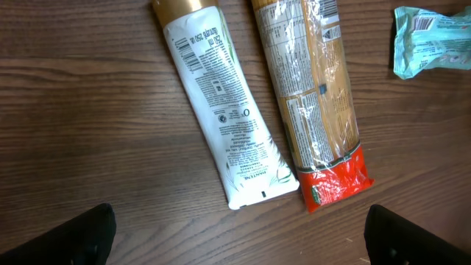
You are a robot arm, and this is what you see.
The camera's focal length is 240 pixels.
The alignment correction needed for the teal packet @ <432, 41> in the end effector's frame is 0.231 m right and 0.047 m up.
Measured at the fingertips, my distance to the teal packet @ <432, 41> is 0.328 m.
